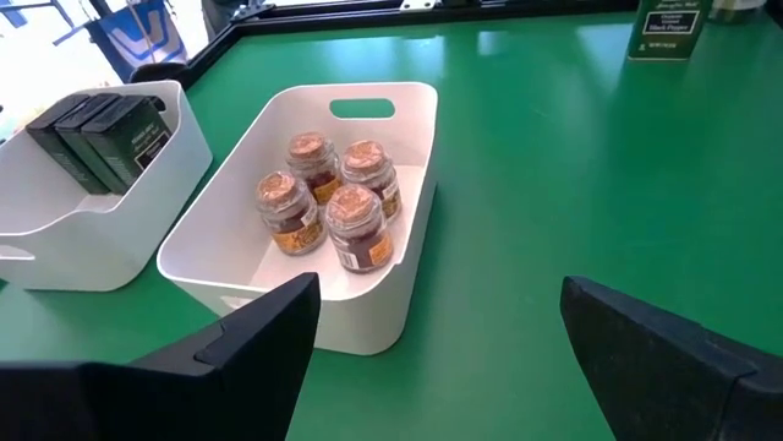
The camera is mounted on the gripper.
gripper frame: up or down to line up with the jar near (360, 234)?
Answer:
down
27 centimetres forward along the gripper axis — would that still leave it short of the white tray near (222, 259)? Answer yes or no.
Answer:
no
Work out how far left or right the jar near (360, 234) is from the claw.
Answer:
3.3 centimetres to the left
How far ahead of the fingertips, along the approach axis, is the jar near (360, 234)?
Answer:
14.5 centimetres
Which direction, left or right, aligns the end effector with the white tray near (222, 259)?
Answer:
left
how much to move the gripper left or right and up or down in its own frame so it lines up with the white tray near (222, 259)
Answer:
13.1 centimetres to the left, then 6.1 centimetres down
